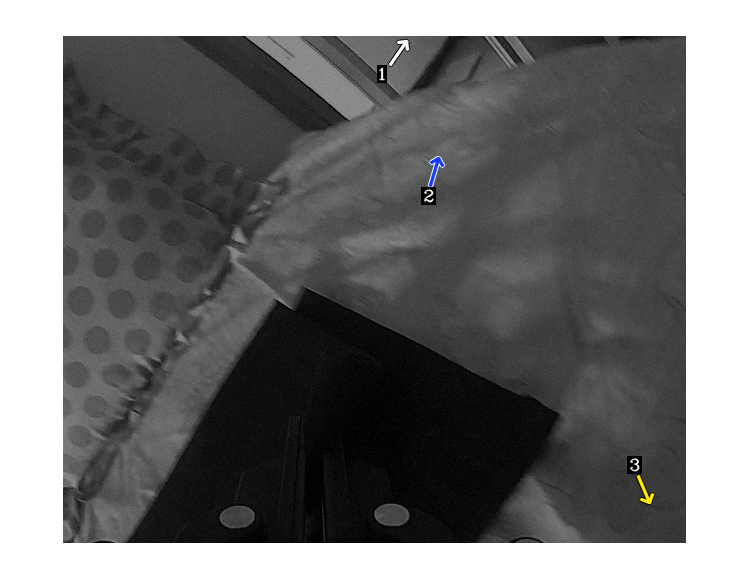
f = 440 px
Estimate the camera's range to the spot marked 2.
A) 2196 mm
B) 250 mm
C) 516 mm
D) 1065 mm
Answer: B
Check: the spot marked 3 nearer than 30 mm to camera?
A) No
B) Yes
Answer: A
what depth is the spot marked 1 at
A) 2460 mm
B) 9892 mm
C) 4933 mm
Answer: A
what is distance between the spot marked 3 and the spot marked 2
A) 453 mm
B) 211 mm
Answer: B
